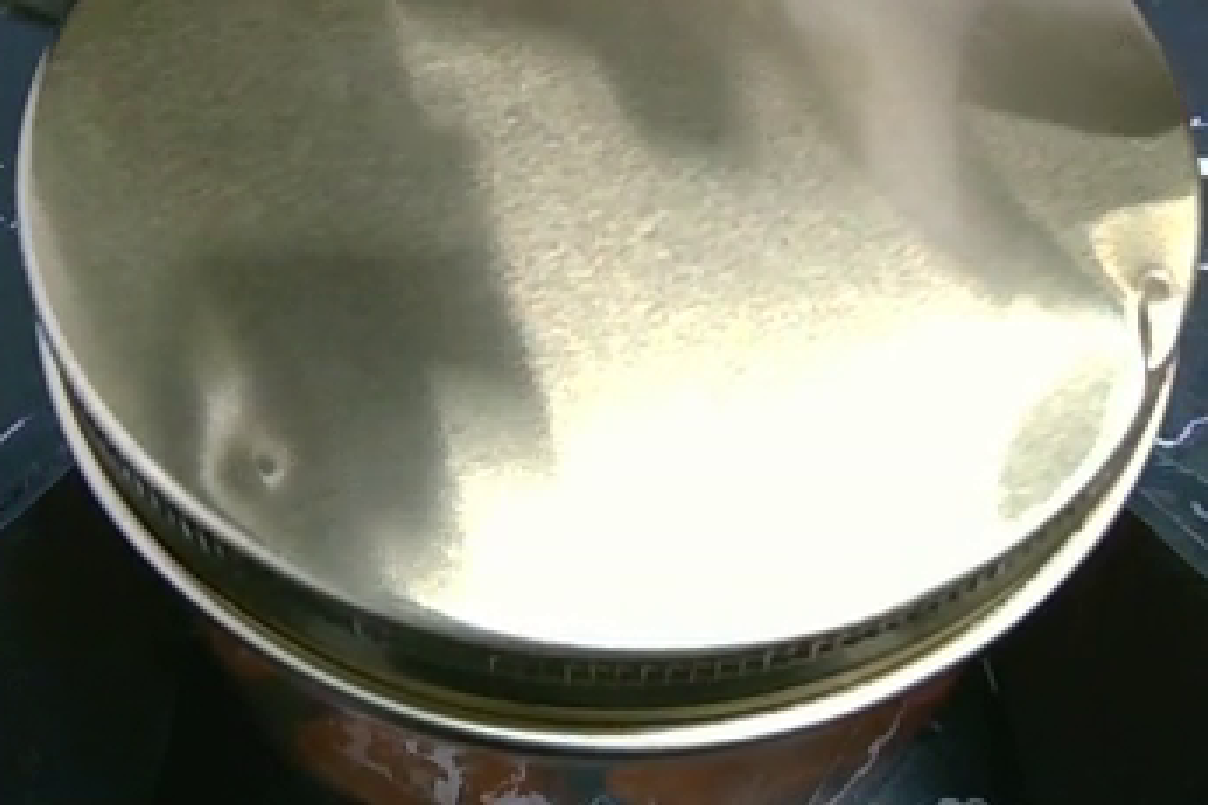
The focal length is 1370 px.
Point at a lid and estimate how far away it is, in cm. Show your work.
Position in the image: (607, 201)
Edge pixels: (22, 227), (1195, 227)
Apparent size = 1195 - 22 = 1173 px
True size ≈ 7.5 cm
Distance = focal length * true size / apparent size = 1370 * 7.5 / 1173 = 8.8 cm
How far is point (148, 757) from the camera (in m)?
0.12
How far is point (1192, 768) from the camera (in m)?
0.09
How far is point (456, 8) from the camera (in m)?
0.10
